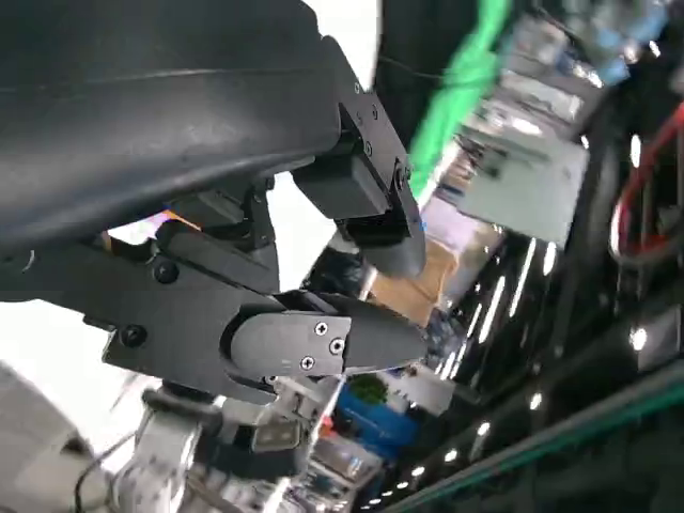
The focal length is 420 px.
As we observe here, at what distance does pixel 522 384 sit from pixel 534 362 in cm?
23.1

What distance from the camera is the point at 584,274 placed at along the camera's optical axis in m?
3.341

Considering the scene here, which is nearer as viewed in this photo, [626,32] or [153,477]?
[153,477]

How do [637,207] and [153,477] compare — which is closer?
[153,477]

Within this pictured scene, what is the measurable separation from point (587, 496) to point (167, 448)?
256.6 centimetres

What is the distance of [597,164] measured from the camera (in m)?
3.727

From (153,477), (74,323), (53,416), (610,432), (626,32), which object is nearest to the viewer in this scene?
(74,323)

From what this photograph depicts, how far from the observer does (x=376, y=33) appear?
58.9cm

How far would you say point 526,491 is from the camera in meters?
2.693

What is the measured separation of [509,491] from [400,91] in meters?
2.973

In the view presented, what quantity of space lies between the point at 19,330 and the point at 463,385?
4.750 metres

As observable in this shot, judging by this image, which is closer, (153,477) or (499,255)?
(153,477)

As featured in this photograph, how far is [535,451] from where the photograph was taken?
103.38 inches

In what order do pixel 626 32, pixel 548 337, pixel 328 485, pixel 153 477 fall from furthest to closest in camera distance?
pixel 328 485, pixel 548 337, pixel 626 32, pixel 153 477

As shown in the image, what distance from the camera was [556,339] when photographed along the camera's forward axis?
3238 mm

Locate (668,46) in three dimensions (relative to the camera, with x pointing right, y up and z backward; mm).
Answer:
(2760, 1831, -3583)

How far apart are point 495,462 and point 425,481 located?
1.554 m

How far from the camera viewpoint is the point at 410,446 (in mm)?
4679

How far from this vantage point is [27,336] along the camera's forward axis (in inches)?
10.12

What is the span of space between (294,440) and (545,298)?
3.877 metres

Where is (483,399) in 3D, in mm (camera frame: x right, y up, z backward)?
(1345, -1403, -4156)

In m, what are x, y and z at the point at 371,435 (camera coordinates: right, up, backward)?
(0.263, -1.983, -4.675)

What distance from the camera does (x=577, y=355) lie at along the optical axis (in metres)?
2.830
